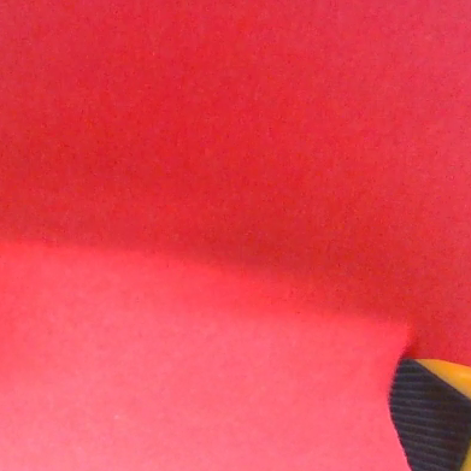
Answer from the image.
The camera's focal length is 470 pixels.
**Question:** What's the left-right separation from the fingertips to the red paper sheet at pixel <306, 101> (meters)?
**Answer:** 0.019 meters to the right.

